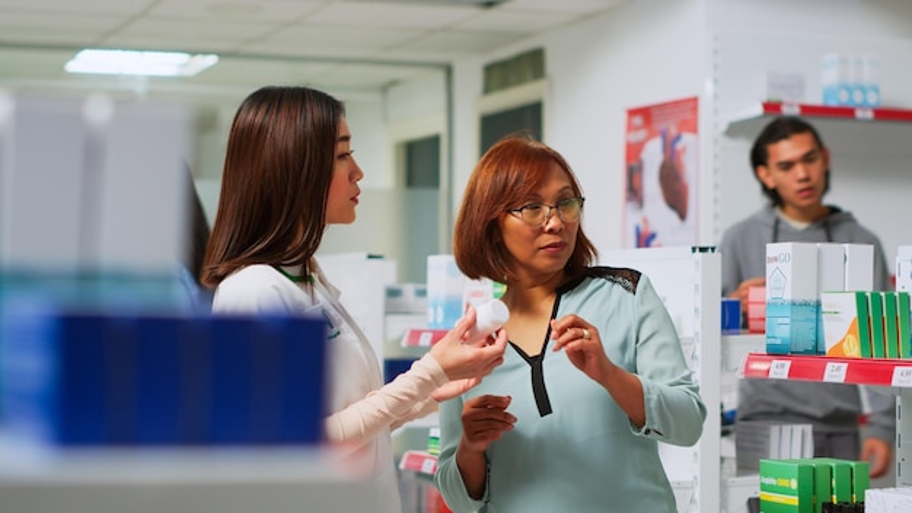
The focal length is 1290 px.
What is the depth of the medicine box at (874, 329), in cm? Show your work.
Opposite edges: (874, 291), (878, 358)
Real size ≈ 14.6 cm
Size in pixels = √((878 - 874)² + (358 - 291)²) = 67 px
Distance from the camera = focal length · real size / size in pixels = 1290 · 14.6 / 67 = 281.1 cm
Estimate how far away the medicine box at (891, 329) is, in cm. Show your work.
Opposite edges: (889, 291), (892, 358)
Real size ≈ 14.7 cm
Size in pixels = √((892 - 889)² + (358 - 291)²) = 67 px
Distance from the camera = focal length · real size / size in pixels = 1290 · 14.7 / 67 = 283.0 cm
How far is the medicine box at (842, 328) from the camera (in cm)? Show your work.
Opposite edges: (845, 291), (846, 358)
Real size ≈ 14.7 cm
Size in pixels = √((846 - 845)² + (358 - 291)²) = 67 px
Distance from the camera = focal length · real size / size in pixels = 1290 · 14.7 / 67 = 283.0 cm
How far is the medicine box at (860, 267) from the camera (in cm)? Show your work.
Opposite edges: (858, 243), (858, 291)
Real size ≈ 11.1 cm
Size in pixels = 291 - 243 = 48 px
Distance from the camera = focal length · real size / size in pixels = 1290 · 11.1 / 48 = 298.3 cm
